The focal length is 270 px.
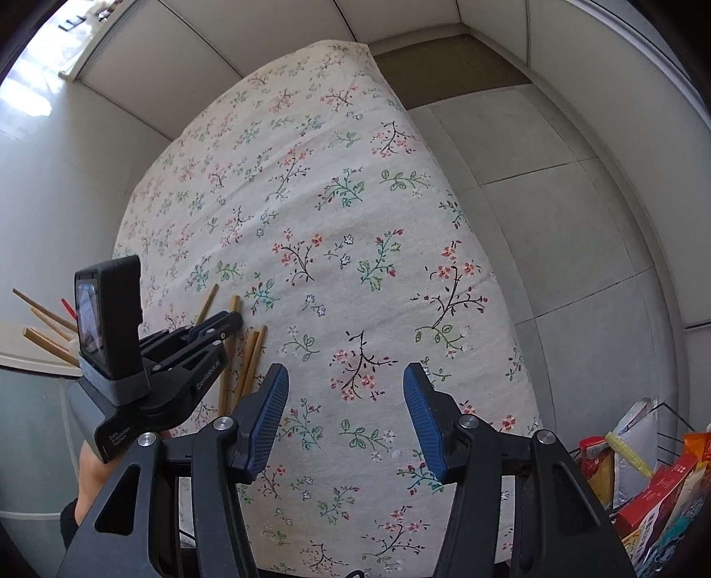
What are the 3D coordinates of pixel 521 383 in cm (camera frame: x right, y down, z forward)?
(12.7, 6.1, 16.4)

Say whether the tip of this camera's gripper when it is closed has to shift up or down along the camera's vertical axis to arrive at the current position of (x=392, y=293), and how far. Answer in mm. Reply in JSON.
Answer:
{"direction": "up", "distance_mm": 42}

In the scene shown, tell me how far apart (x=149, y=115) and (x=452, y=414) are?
1.221 metres

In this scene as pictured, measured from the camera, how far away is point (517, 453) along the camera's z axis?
6.3 centimetres

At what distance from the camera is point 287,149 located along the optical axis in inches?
11.36

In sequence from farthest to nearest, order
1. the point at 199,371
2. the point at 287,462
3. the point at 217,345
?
the point at 287,462 > the point at 217,345 > the point at 199,371

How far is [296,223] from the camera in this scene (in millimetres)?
256

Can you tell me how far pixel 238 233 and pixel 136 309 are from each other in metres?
0.184

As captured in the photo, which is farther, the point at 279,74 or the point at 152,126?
the point at 152,126

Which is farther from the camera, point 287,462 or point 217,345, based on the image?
point 287,462

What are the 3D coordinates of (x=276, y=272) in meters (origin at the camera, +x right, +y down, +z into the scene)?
(-0.068, -0.027, 0.256)

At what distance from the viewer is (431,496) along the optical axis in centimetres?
16.7

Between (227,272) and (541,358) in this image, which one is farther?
(541,358)

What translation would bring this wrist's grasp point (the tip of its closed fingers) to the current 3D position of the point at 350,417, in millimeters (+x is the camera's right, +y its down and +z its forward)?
(2, 58, 76)

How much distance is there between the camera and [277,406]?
0.337ft

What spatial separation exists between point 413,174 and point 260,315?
0.193 meters

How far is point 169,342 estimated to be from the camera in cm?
20.9

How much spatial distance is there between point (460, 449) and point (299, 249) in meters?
0.218

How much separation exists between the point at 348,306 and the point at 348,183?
0.117 metres

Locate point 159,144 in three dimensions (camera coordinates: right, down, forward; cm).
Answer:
(-73.7, -61.3, 75.2)

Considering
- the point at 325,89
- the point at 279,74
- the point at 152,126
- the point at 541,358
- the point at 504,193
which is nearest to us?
the point at 325,89

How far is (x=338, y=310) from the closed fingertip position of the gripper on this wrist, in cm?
10.0

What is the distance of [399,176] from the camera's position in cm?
22.3

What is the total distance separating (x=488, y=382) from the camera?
170 mm

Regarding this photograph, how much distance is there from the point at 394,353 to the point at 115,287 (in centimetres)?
19.1

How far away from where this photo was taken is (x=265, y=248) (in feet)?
0.873

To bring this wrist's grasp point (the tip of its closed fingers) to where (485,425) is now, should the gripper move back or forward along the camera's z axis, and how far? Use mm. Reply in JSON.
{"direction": "back", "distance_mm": 56}
